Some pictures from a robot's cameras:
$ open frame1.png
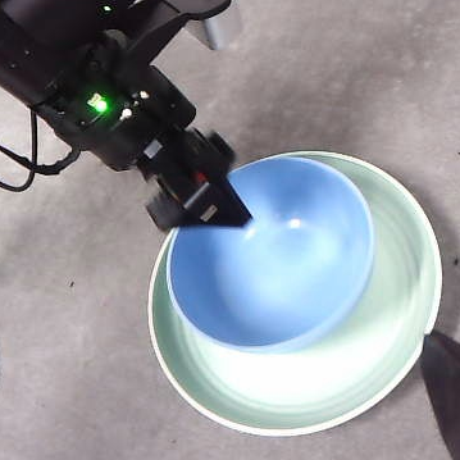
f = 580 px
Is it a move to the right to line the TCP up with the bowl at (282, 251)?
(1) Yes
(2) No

(1) Yes

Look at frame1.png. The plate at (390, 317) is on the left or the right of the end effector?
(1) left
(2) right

(2) right

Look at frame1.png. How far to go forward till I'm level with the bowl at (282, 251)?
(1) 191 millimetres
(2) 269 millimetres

(2) 269 millimetres

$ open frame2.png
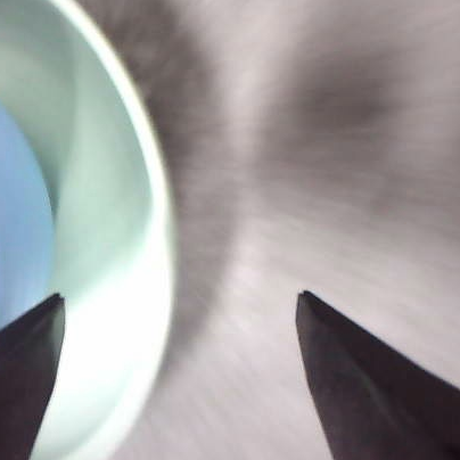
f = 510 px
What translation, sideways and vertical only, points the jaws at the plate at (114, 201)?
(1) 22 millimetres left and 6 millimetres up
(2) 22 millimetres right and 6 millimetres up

(1) 22 millimetres left and 6 millimetres up

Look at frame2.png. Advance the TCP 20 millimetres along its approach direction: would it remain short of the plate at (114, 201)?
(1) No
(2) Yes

(2) Yes

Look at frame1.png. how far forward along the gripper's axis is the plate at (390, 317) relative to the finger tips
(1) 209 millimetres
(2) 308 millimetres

(1) 209 millimetres

